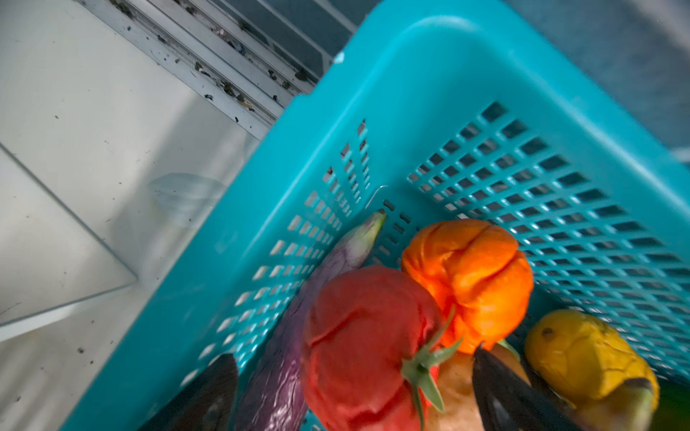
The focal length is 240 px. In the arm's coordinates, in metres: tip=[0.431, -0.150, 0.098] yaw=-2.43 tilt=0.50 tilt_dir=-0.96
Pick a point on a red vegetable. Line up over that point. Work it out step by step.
Red vegetable: pixel (375, 320)
Spot straight below the gripper: (348, 364)
Error right in the picture ≈ 0.011 m
Error up in the picture ≈ 0.014 m
Picture right, in the arm's axes = (cos(yaw), sin(yaw)) = (cos(-2.43), sin(-2.43)) = (-0.757, -0.653)
Picture up, in the arm's axes = (-sin(yaw), cos(yaw)) = (0.653, -0.757)
Move = error right × picture right + error up × picture up = 0.011 × (-0.757, -0.653) + 0.014 × (0.653, -0.757) = (0.001, -0.018) m
Goal = tip + move = (0.431, -0.150) + (0.001, -0.018) = (0.432, -0.168) m
Length of the move = √(0.001² + (-0.018)²) = 0.018 m
Lined up before moving (within 0.02 m)? 0.018 < 0.02, so yes
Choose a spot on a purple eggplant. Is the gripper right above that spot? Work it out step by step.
Purple eggplant: pixel (271, 409)
Spot straight below the gripper: (348, 364)
Error right in the picture ≈ -0.040 m
Error up in the picture ≈ -0.043 m
Picture right, in the arm's axes = (cos(yaw), sin(yaw)) = (cos(-2.43), sin(-2.43)) = (-0.757, -0.653)
Picture up, in the arm's axes = (-sin(yaw), cos(yaw)) = (0.653, -0.757)
Move = error right × picture right + error up × picture up = -0.040 × (-0.757, -0.653) + (-0.043) × (0.653, -0.757) = (0.002, 0.059) m
Goal = tip + move = (0.431, -0.150) + (0.002, 0.059) = (0.433, -0.091) m
Length of the move = √(0.002² + 0.059²) = 0.059 m
Lined up (within 0.02 m)? 0.059 ≥ 0.02, so no
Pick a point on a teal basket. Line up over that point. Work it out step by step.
Teal basket: pixel (454, 121)
Spot straight below the gripper: (348, 364)
Error right in the picture ≈ 0.050 m
Error up in the picture ≈ 0.095 m
Picture right, in the arm's axes = (cos(yaw), sin(yaw)) = (cos(-2.43), sin(-2.43)) = (-0.757, -0.653)
Picture up, in the arm's axes = (-sin(yaw), cos(yaw)) = (0.653, -0.757)
Move = error right × picture right + error up × picture up = 0.050 × (-0.757, -0.653) + 0.095 × (0.653, -0.757) = (0.024, -0.105) m
Goal = tip + move = (0.431, -0.150) + (0.024, -0.105) = (0.455, -0.255) m
Length of the move = √(0.024² + (-0.105)²) = 0.108 m
Lined up before moving (within 0.02 m)? 0.108 ≥ 0.02, so no
